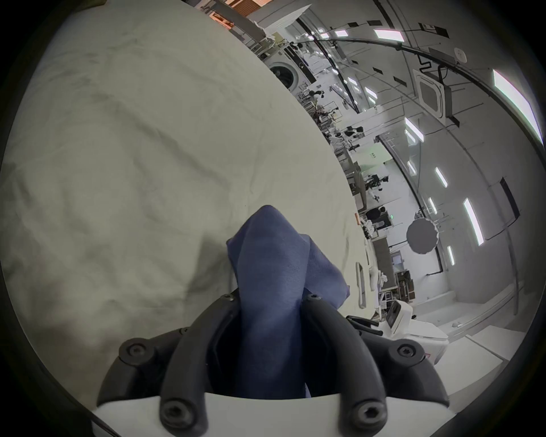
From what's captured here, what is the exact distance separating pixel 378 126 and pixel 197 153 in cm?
833.0

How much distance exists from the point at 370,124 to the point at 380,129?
2.088 ft

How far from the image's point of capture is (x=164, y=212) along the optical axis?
8.5 centimetres

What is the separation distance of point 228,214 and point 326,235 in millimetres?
238

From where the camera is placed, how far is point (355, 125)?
18.898 ft

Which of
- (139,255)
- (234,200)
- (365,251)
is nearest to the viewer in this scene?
(139,255)

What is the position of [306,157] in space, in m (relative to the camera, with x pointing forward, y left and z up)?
(0.383, -0.083, 0.154)

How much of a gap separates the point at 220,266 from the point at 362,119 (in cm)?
797.8

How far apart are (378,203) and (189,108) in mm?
5329

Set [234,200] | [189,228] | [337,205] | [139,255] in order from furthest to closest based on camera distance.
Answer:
[337,205] > [234,200] > [189,228] > [139,255]

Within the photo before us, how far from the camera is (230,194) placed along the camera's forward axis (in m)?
0.14

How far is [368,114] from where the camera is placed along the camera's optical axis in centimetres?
533.8

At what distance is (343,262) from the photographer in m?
0.37

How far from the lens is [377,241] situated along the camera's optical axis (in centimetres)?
326.1

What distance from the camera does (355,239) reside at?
1.943 feet

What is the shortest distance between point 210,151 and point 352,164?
5.57 m

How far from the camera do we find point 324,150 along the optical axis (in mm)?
754

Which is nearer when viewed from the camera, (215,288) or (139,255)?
(139,255)

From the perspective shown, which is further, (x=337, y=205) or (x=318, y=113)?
(x=318, y=113)

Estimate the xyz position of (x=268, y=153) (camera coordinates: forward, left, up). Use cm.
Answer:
(22.1, 0.8, 9.5)

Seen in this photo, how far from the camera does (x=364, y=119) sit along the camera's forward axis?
213.74 inches

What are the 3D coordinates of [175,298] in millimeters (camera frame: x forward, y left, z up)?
(74, 56, -45)

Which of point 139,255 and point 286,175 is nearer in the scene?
point 139,255
